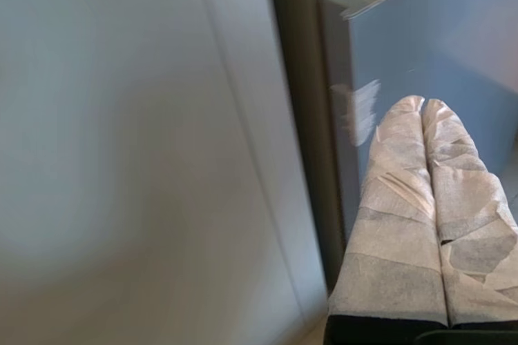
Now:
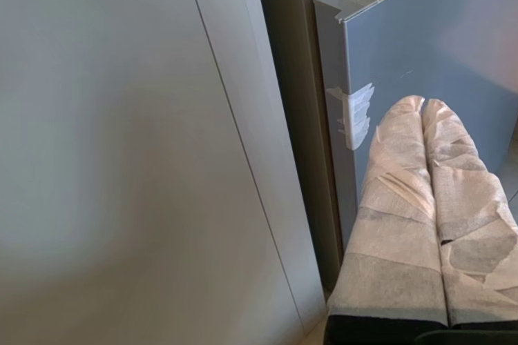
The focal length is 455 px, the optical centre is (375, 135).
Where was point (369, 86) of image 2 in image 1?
[374, 82]
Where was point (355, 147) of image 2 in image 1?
[359, 143]
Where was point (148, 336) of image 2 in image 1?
[154, 328]
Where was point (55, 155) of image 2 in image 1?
[67, 146]
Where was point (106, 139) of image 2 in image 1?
[116, 131]
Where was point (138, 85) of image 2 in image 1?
[148, 78]
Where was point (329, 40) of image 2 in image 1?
[334, 37]
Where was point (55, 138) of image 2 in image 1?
[67, 129]
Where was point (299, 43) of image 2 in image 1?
[305, 39]
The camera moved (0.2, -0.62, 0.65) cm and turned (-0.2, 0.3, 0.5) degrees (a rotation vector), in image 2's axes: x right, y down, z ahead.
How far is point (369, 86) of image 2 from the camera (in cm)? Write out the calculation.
Match in image 1: (374, 82)
Lens distortion: small
Without the rotation = (374, 82) rotated by (0.2, -0.3, -0.5) degrees = (371, 80)
Parallax in y = 80 - 86 = -6 px, too small to triangulate
Depth by eye: about 53.6 cm
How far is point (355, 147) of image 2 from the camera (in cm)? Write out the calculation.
Match in image 1: (359, 143)
Lens distortion: small
Without the rotation = (359, 143) rotated by (0.2, -0.3, -0.5) degrees = (357, 142)
Parallax in y = 142 - 147 = -5 px, too small to triangulate
Depth by eye: about 58.3 cm
